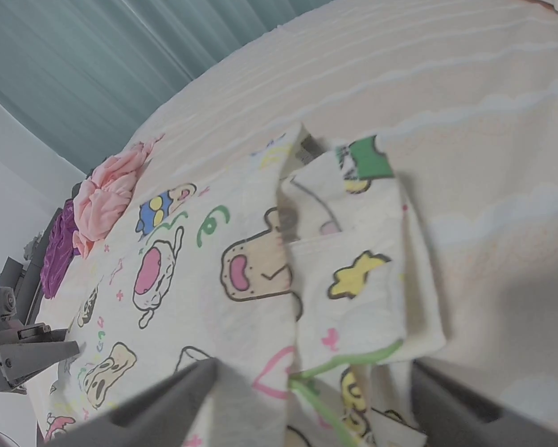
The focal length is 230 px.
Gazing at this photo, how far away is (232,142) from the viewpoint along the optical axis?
249mm

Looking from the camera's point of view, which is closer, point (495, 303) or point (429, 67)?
point (495, 303)

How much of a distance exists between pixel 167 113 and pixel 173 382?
3.289ft

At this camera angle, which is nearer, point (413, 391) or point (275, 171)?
point (413, 391)

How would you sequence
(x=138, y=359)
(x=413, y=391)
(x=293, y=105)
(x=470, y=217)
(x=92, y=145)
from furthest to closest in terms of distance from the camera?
(x=92, y=145) > (x=293, y=105) > (x=138, y=359) > (x=470, y=217) > (x=413, y=391)

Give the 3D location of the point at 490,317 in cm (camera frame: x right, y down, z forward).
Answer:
(7.5, 3.2, 5.8)

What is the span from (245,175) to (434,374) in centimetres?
10.7

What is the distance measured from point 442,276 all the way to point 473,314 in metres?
0.019

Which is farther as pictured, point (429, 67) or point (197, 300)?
point (429, 67)

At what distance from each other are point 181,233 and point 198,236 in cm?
1.6

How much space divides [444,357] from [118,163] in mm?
550

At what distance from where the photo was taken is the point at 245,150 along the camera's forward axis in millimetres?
218

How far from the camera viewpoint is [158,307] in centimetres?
10.7

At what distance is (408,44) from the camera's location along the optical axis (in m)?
0.189

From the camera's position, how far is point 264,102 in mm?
272

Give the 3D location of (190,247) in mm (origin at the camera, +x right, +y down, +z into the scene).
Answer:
(-41, 11, 104)

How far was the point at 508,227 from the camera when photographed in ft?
0.224

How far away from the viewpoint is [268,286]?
0.082 m

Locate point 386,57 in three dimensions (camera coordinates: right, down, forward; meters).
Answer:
(0.104, -0.170, 0.192)

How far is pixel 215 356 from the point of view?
82 mm

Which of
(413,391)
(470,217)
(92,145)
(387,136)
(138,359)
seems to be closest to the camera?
(413,391)

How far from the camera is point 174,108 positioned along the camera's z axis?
2.627ft

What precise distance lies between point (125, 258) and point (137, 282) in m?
0.033
